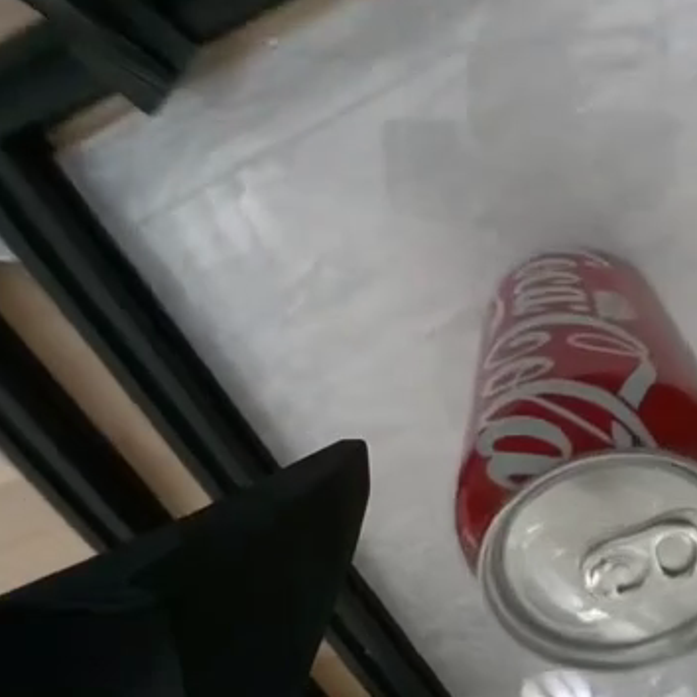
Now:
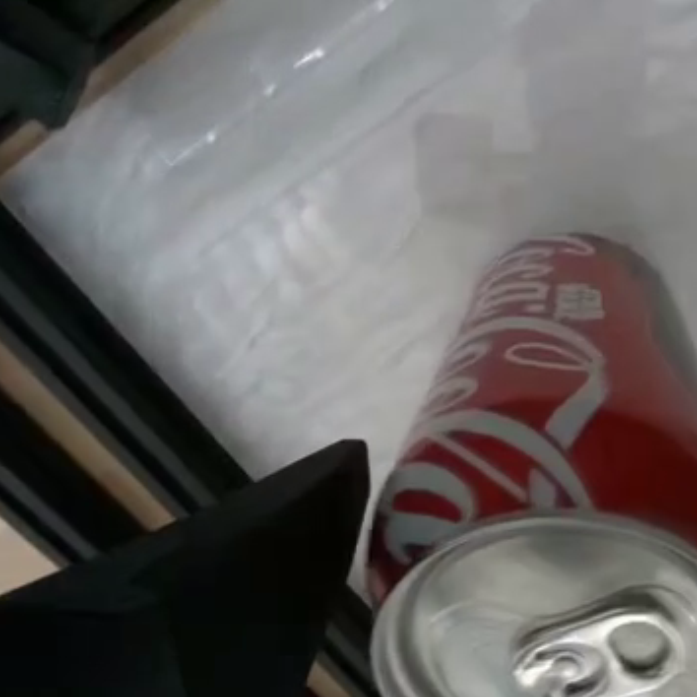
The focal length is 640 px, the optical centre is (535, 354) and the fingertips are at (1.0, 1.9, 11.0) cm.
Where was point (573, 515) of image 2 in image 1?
[645, 452]
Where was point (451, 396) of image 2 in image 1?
[530, 370]
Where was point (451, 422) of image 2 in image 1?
[540, 387]
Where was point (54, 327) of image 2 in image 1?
[106, 293]
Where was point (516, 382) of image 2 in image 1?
[588, 362]
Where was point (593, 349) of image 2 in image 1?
[637, 341]
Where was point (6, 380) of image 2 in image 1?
[37, 341]
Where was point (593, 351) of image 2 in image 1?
[638, 343]
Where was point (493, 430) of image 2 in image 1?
[578, 393]
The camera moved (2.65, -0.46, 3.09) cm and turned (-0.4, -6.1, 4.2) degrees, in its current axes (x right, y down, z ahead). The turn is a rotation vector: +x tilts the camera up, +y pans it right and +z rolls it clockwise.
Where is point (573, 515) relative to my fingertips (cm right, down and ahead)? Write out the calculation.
Match in image 1: (645, 452)
Lens distortion: small
Without the rotation = (645, 452) rotated by (0.4, 6.1, -4.2) degrees = (723, 439)
Disparity in x = 723 - 573 = 150 px
Pixels from centre = 723 - 535 = 188 px
Depth = (focal length × move right - pixels from centre × move ahead) / disparity = (640 × 2.65 - 188 × 3.09) / 150 = (1696 - 580.92) / 150 = 1115.08 / 150 = 7.4 cm
Right of the camera = (x - centre x) × depth / focal length = (573 - 535) × 7.4 / 640 = 0.4 cm
Down from the camera = (y - centre y) × depth / focal length = (515 - 354) × 7.4 / 640 = 1.9 cm
Offset = (right, down, depth) - fingertips = (0.4, 1.9, 7.4) - (1.0, 1.9, 11.0) = (-0.6, 0.0, -3.6) cm
Between the fingers? maybe
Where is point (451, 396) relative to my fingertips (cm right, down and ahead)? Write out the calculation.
Match in image 1: (530, 370)
Lens distortion: small
Without the rotation = (530, 370) rotated by (0.4, 6.1, -4.2) degrees = (599, 363)
Disparity in x = 599 - 451 = 148 px
Pixels from centre = 599 - 535 = 64 px
Depth = (focal length × move right - pixels from centre × move ahead) / disparity = (640 × 2.65 - 64 × 3.09) / 148 = (1696 - 197.76) / 148 = 1498.24 / 148 = 10.1 cm
Right of the camera = (x - centre x) × depth / focal length = (451 - 535) × 10.1 / 640 = -1.3 cm
Down from the camera = (y - centre y) × depth / focal length = (396 - 354) × 10.1 / 640 = 0.7 cm
Offset = (right, down, depth) - fingertips = (-1.3, 0.7, 10.1) - (1.0, 1.9, 11.0) = (-2.3, -1.2, -0.9) cm
Between the fingers? maybe
